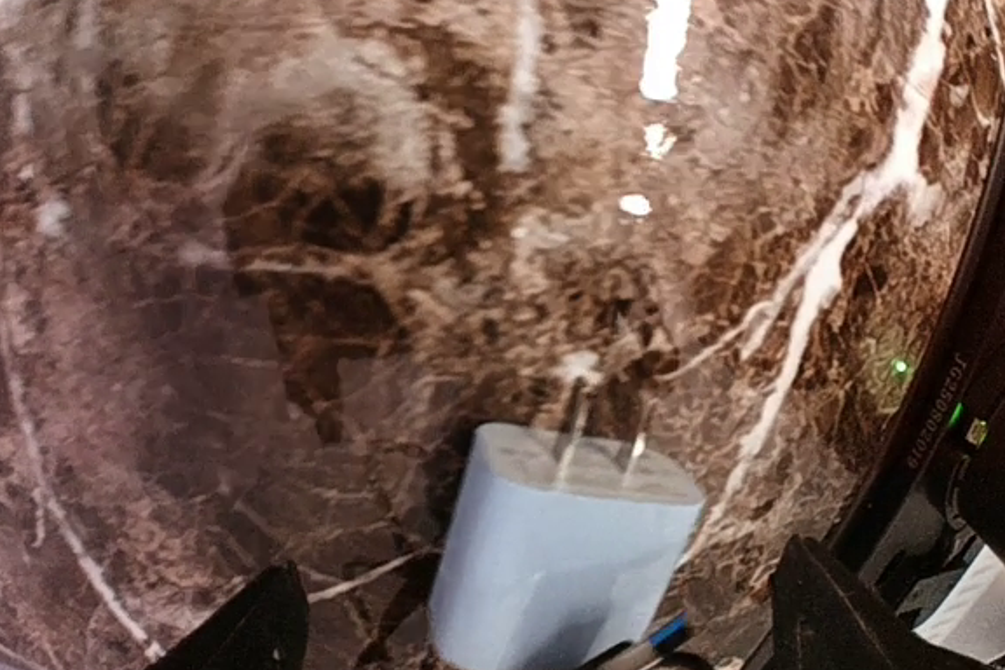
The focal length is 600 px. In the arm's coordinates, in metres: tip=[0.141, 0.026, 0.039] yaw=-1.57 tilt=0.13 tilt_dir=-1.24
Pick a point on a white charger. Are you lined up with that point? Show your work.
White charger: pixel (573, 526)
Spot straight below the gripper: (519, 600)
Gap right in the picture ~ 0.009 m
Gap up in the picture ~ 0.014 m
Picture right, in the arm's axes = (cos(yaw), sin(yaw)) = (cos(-1.57), sin(-1.57)) = (0.001, -1.000)
Picture up, in the arm's axes = (-sin(yaw), cos(yaw)) = (1.000, 0.001)
Move = gap right * picture right + gap up * picture up = 0.009 * (0.001, -1.000) + 0.014 * (1.000, 0.001) = (0.014, -0.009) m
New position = tip + move = (0.141, 0.026) + (0.014, -0.009) = (0.155, 0.017) m
Distance to move = sqrt(0.014**2 + (-0.009)**2) = 0.017 m
Lined up (within 0.02 m)? 0.017 < 0.02, so yes
